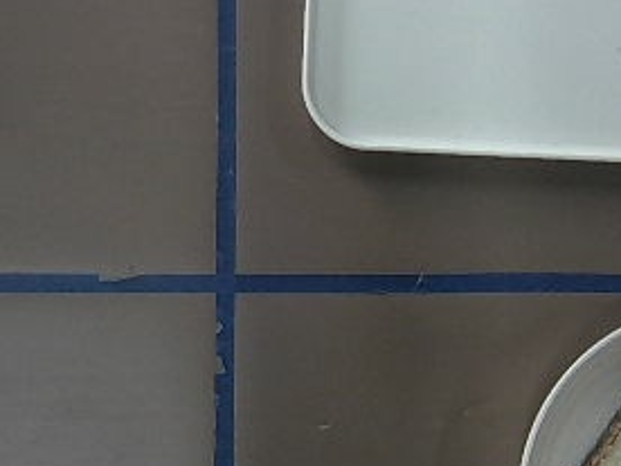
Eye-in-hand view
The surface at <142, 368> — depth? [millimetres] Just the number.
524
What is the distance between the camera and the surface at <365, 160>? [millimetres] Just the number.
544
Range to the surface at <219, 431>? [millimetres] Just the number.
526
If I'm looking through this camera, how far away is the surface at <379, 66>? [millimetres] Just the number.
546
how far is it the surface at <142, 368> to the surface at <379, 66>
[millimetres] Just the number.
197
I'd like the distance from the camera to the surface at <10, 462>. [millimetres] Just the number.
514
